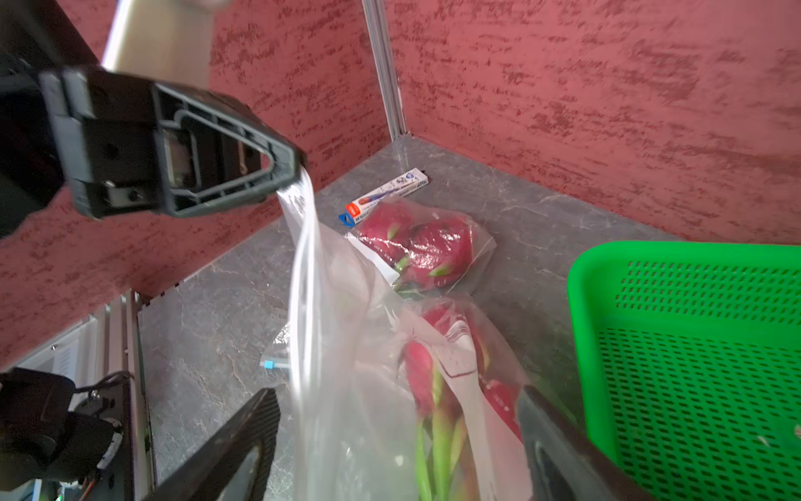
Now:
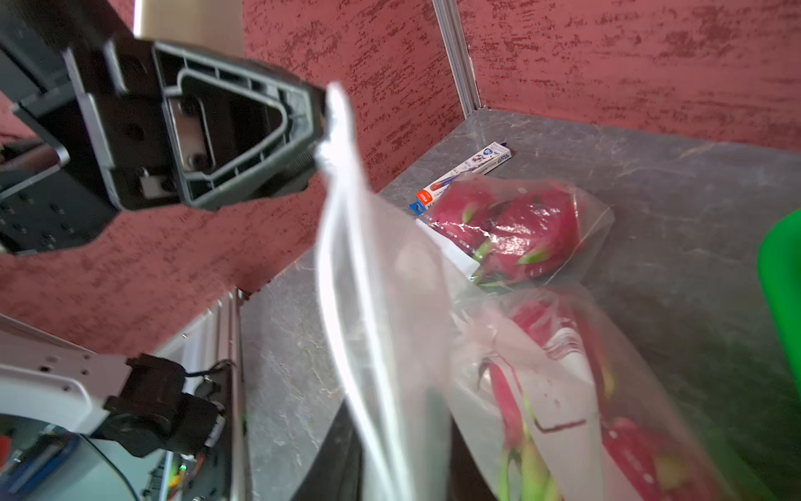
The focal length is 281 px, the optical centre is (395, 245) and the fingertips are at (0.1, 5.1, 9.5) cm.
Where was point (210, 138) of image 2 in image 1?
[198, 164]
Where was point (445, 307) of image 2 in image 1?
[369, 311]
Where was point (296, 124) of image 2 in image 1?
[279, 168]
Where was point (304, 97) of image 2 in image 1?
[289, 153]
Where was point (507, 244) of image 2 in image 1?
[421, 260]
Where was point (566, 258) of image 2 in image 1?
[463, 273]
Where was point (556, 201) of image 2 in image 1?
[458, 229]
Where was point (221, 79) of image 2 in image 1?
[218, 124]
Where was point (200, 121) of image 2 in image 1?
[188, 149]
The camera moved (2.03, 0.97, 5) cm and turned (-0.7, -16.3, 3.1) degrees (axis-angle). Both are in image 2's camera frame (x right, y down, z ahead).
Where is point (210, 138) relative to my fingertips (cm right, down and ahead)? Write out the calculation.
Same point in image 1: (198, 164)
Lens distortion: small
Corrected for the turn = (198, 164) rotated by (0.7, 16.3, -3.1) degrees = (296, 179)
Disparity in x = 296 − 210 = 86 px
Pixels from centre = 296 − 395 = -99 px
Depth = (focal length × move right − pixels from centre × move ahead) ÷ disparity = (281 × 2.03 − (-99) × 5) ÷ 86 = (570.43 − (-495)) ÷ 86 = 1065.43 ÷ 86 = 12.4 cm
Right of the camera ≈ -8.2 cm
Down from the camera ≈ -4.4 cm
From the fingertips = (right, down, depth) − fingertips = (-8.2, -4.4, 12.4) − (0.1, 5.1, 9.5) = (-8.3, -9.5, 2.9) cm
Between the fingers? no
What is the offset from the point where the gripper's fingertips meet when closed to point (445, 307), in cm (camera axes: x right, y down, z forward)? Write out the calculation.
Same point in image 1: (369, 311)
Lens distortion: small
Corrected for the turn = (369, 311) rotated by (0.7, 16.3, -3.1) degrees = (453, 308)
Disparity in x = 453 − 445 = 8 px, too small to triangulate
Depth by eye ≈ 15.7 cm
Right of the camera ≈ 2.8 cm
Down from the camera ≈ 3.2 cm
From the fingertips = (right, down, depth) − fingertips = (2.8, 3.2, 15.7) − (0.1, 5.1, 9.5) = (2.7, -1.9, 6.2) cm
Between the fingers? no
